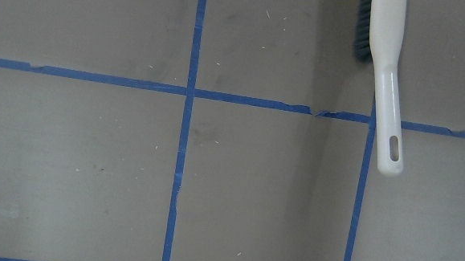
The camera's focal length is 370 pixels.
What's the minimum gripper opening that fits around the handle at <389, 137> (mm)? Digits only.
24
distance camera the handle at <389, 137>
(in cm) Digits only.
39.4
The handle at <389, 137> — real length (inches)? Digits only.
4.7
